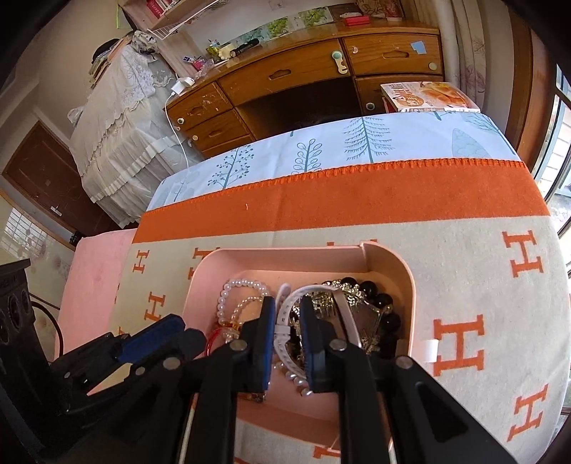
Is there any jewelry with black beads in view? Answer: Yes, there is jewelry with black beads.
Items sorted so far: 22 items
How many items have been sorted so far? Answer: 22 items
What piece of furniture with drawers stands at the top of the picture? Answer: A wooden desk
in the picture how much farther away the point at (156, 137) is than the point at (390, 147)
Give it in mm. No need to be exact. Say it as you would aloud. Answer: Six hundred seventy-five millimetres
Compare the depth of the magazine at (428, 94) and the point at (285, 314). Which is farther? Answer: The magazine
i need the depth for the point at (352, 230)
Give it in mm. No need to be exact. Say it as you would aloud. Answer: One hundred ninety-four millimetres
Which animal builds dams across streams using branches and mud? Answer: The beaver
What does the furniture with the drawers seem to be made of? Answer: It seems to be made of wood.
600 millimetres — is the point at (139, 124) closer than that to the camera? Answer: No
